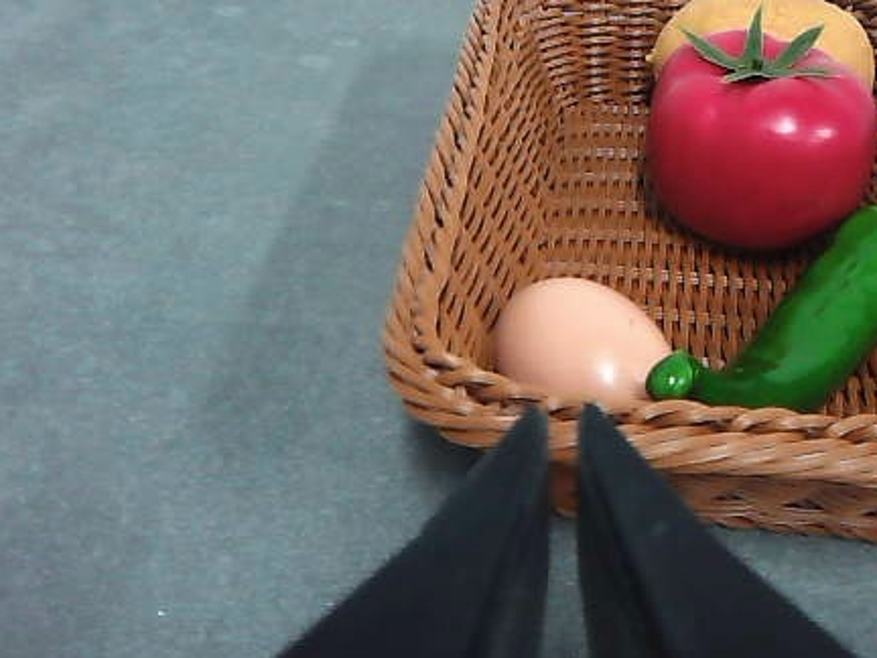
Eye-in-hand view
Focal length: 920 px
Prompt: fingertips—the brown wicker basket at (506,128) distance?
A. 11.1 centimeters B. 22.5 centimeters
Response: B. 22.5 centimeters

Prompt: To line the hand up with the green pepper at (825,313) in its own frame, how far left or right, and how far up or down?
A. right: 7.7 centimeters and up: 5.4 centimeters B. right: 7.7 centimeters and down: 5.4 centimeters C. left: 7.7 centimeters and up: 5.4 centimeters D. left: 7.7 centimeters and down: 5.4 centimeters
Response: B. right: 7.7 centimeters and down: 5.4 centimeters

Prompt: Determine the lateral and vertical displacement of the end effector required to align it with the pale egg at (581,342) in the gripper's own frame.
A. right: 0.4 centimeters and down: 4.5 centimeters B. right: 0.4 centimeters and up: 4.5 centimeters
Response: A. right: 0.4 centimeters and down: 4.5 centimeters

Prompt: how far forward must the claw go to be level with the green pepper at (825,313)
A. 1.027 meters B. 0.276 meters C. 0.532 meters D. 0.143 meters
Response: D. 0.143 meters

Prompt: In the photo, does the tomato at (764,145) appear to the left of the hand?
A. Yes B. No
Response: B. No

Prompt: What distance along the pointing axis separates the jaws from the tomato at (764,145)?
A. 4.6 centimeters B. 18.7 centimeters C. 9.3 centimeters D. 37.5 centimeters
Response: B. 18.7 centimeters

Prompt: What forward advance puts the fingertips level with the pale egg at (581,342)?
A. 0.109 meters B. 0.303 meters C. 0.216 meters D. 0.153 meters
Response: A. 0.109 meters

